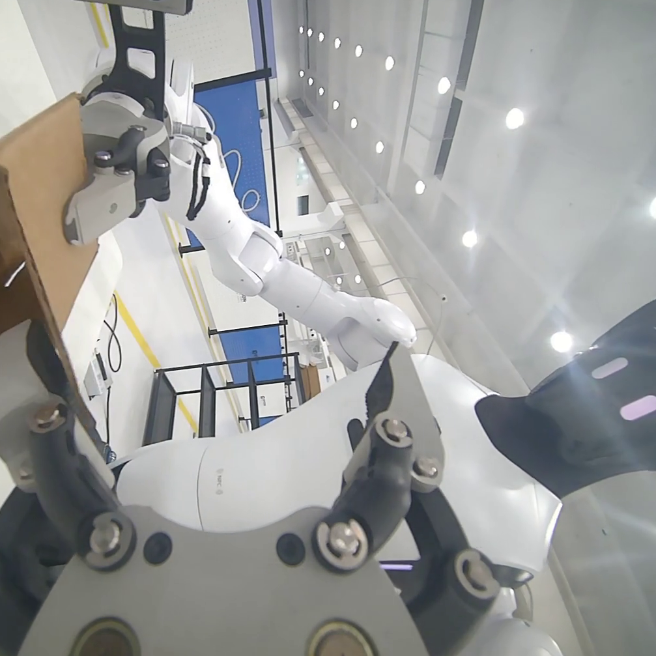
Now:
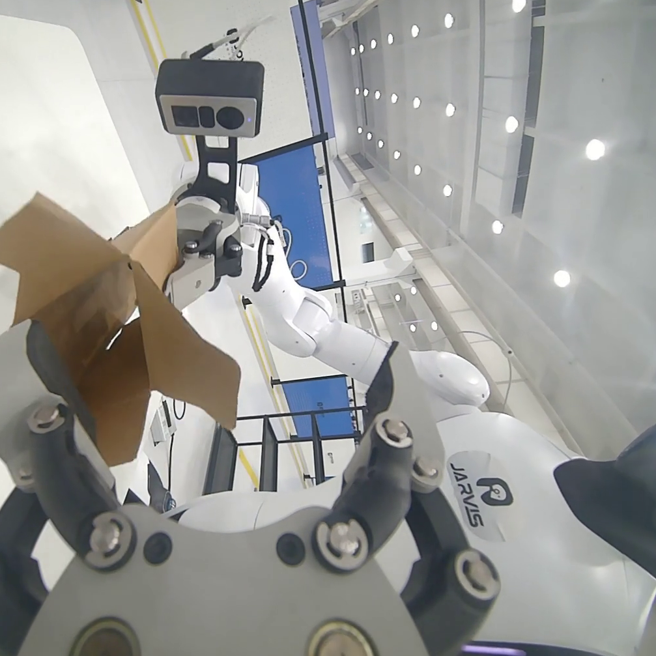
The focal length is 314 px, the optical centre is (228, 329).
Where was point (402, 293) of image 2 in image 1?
[331, 247]
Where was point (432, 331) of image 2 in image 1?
[355, 284]
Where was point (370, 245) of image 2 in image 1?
[306, 198]
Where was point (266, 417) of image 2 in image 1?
[204, 366]
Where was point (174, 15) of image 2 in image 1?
out of view
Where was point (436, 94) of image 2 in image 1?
[377, 44]
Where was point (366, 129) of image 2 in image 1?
[308, 73]
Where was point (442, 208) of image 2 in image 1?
[372, 165]
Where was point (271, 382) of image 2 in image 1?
[209, 332]
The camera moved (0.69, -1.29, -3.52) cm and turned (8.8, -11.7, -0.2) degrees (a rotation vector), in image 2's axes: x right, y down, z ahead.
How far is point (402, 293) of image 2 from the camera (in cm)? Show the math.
Match in image 1: (331, 247)
Lens distortion: small
Corrected for the turn = (331, 247) rotated by (-8.8, 11.7, 0.2) degrees = (404, 292)
Parallax in x = 404 - 402 = 2 px, too small to triangulate
Depth: about 591.2 cm
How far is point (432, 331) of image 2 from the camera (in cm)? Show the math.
Match in image 1: (355, 284)
Lens distortion: small
Corrected for the turn = (355, 284) rotated by (-8.8, 11.7, 0.2) degrees = (436, 331)
Parallax in x = 436 - 432 = 4 px, too small to triangulate
Depth: about 545.0 cm
